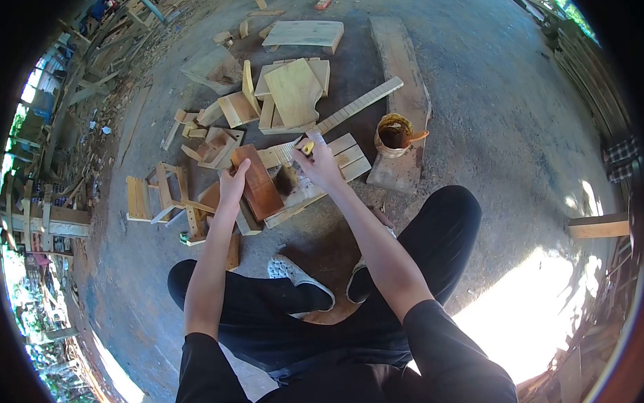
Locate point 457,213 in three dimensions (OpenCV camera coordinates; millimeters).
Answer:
(242, 20, 325)

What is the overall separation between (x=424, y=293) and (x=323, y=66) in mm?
872

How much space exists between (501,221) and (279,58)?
1.301 metres

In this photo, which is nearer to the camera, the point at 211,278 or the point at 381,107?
the point at 211,278

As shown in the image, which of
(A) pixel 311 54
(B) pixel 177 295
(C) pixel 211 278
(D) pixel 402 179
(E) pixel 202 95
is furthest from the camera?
(E) pixel 202 95

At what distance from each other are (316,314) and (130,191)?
942 mm

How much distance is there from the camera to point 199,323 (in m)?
0.303

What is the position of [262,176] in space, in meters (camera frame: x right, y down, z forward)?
(-0.154, -0.066, 0.533)

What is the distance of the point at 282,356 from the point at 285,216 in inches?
19.19

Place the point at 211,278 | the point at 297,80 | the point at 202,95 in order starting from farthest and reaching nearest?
the point at 202,95
the point at 297,80
the point at 211,278

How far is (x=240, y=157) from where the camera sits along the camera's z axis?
51.7 centimetres

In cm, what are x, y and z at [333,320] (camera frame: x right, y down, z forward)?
(4.6, 46.5, 74.3)

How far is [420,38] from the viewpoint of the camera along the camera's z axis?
0.794m

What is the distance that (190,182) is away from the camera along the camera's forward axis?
88.7cm

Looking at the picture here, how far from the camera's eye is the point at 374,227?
0.392 meters

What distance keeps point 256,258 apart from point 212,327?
48.6cm

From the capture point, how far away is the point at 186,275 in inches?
17.18

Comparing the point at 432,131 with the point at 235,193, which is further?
the point at 432,131

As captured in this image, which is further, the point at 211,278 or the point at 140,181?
the point at 140,181

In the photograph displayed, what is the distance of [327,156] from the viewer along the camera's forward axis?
452 mm

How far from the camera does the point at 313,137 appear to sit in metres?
0.684

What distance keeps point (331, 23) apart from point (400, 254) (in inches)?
42.09

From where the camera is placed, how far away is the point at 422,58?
78.7cm
